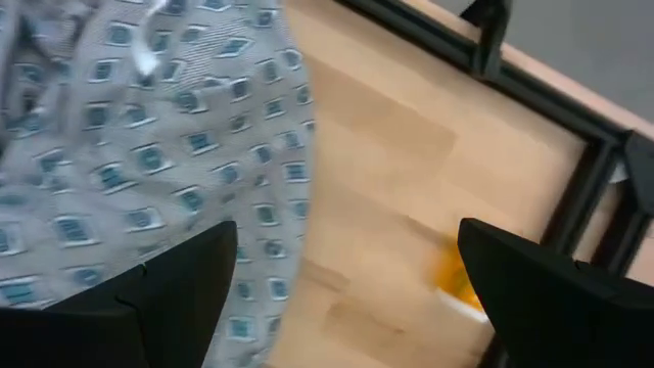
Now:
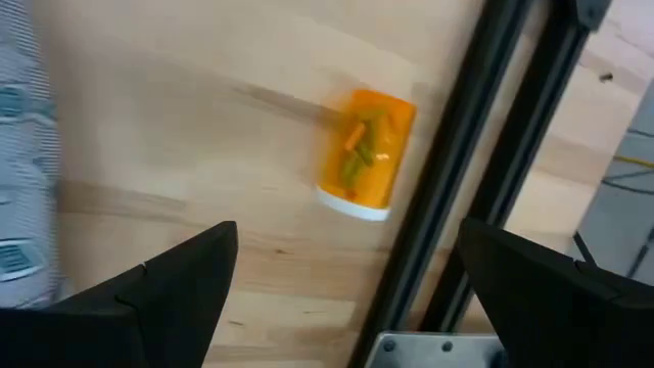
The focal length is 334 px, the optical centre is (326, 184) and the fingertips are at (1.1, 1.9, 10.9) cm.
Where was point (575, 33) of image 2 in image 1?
[641, 217]
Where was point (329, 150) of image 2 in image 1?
[445, 265]
